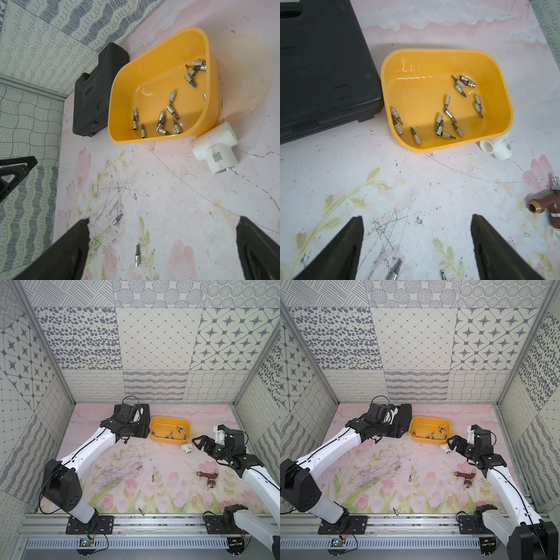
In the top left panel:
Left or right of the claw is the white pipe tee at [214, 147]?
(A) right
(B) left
A
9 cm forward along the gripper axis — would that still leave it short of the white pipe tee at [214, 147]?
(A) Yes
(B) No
A
